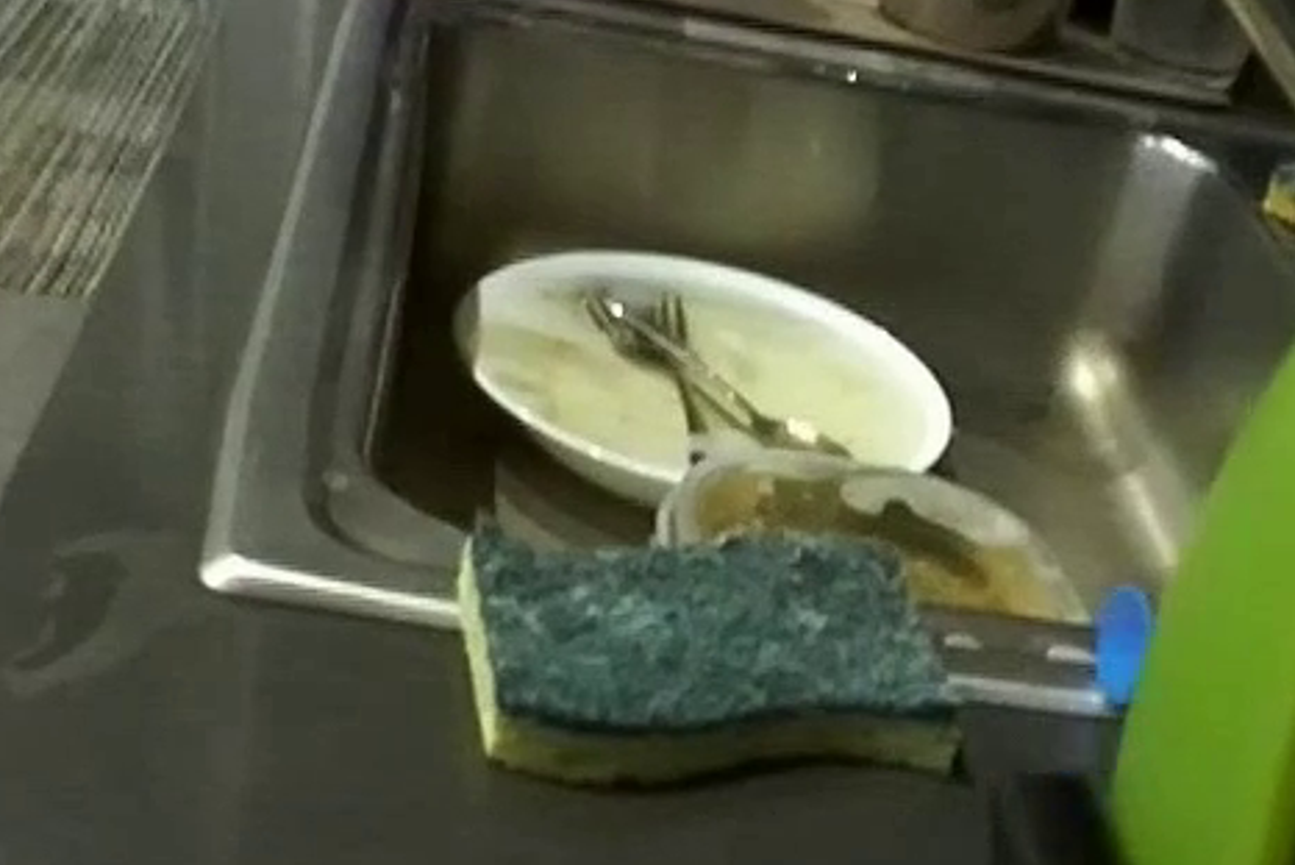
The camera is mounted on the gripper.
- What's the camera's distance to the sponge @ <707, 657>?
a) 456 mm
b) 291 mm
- a
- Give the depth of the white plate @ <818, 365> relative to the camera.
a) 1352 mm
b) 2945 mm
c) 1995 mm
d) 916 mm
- d
